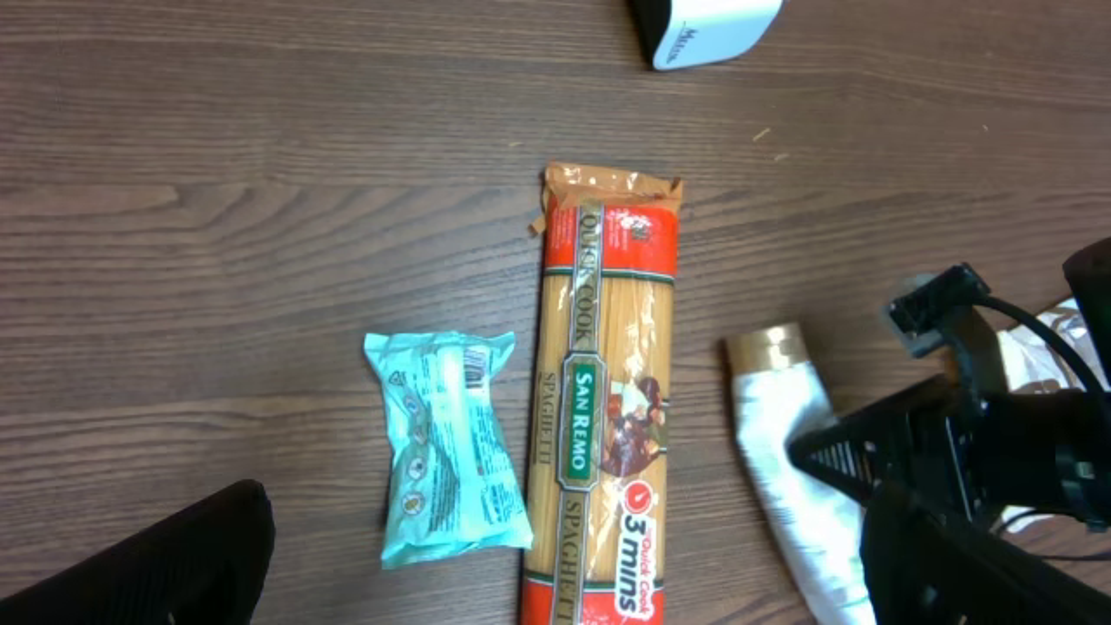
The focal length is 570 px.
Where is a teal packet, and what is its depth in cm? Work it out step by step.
Position in the image: (457, 504)
Edge pixels: (439, 333), (457, 555)
Size in the image = sqrt((457 - 439)**2 + (555 - 333)**2) = 223 px
True size ~ 12.3 cm
Depth = focal length * true size / size in the image = 570 * 12.3 / 223 = 31.4 cm
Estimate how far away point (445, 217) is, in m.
0.357
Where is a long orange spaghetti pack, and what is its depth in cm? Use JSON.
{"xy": [592, 584], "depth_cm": 30.9}
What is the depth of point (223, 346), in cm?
31.5
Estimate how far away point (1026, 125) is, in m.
0.503
